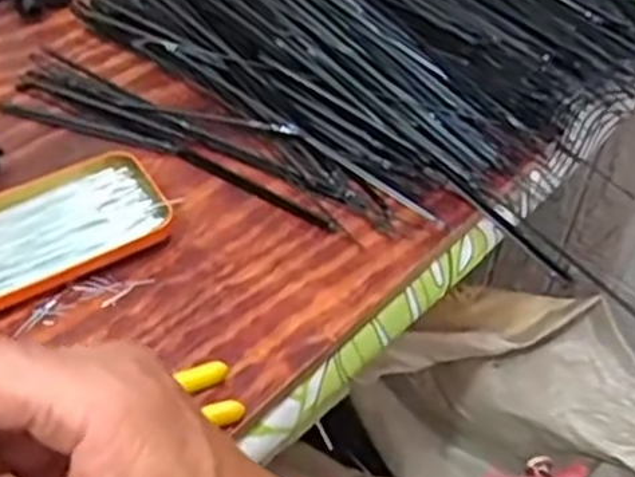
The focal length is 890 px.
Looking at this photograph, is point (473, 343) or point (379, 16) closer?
point (379, 16)

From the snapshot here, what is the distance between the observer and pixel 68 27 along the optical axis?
679mm

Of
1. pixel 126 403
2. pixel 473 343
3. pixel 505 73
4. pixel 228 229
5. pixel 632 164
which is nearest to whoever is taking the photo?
pixel 126 403

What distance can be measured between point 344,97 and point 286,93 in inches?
1.59

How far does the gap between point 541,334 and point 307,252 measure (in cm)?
28.7

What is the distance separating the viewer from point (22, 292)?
1.691 ft

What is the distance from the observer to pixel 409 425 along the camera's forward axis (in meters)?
0.866

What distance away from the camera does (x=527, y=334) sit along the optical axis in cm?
75.3

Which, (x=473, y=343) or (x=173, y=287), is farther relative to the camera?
(x=473, y=343)

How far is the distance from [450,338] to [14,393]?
1.781 feet

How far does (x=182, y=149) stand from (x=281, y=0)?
12.9 centimetres

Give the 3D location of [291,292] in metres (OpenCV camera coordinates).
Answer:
(-0.016, 0.032, 0.530)

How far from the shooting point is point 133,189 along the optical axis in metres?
0.564

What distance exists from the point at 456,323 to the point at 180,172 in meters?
0.323

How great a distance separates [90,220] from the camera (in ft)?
1.797

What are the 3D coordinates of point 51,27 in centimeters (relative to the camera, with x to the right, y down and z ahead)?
(-20.1, -15.9, 68.0)

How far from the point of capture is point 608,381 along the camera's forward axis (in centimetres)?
75.0

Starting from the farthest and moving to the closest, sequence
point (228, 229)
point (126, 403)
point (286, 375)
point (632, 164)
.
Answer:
1. point (632, 164)
2. point (228, 229)
3. point (286, 375)
4. point (126, 403)

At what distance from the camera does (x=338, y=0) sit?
0.631 m

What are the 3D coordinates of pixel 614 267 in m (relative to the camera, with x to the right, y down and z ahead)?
(0.332, 0.032, 0.984)

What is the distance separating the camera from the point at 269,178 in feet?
1.925

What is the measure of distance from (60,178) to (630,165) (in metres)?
0.574
